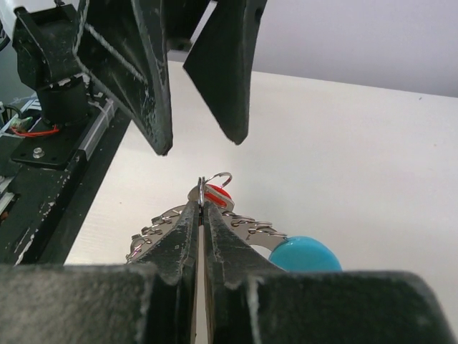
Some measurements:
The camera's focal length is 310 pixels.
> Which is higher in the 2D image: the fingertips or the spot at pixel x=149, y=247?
In the 2D image, the fingertips appear higher than the spot at pixel x=149, y=247.
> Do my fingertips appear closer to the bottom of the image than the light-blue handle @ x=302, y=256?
No.
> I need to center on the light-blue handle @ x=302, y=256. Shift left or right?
I'm going with right.
